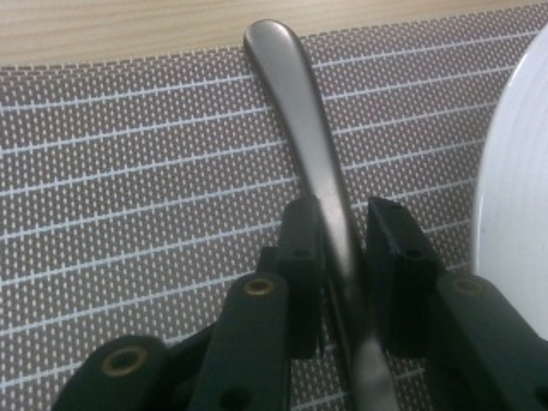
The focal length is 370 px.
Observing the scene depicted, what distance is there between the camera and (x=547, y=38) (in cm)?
9.0

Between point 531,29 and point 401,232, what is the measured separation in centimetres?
11.4

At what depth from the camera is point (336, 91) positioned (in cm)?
12.2

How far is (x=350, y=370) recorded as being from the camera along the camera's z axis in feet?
0.29

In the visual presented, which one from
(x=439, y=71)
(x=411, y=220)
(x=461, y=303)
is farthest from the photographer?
(x=439, y=71)

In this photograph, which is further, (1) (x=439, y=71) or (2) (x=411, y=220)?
(1) (x=439, y=71)

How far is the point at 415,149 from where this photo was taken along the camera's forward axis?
11.8 cm

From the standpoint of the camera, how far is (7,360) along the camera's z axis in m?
0.10

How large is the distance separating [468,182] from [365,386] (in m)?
0.07

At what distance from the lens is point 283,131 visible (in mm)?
110

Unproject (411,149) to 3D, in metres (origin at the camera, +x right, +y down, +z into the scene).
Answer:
(0.045, -0.018, 0.118)

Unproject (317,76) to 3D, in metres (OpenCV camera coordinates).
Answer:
(0.015, -0.043, 0.124)

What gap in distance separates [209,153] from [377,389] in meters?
0.08

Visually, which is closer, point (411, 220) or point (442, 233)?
point (411, 220)

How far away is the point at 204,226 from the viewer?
111 millimetres

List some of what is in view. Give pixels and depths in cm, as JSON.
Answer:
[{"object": "striped placemat", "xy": [115, 172], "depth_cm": 11.4}, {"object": "cutlery handle", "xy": [307, 129], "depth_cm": 10.1}]

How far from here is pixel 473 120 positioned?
0.400ft
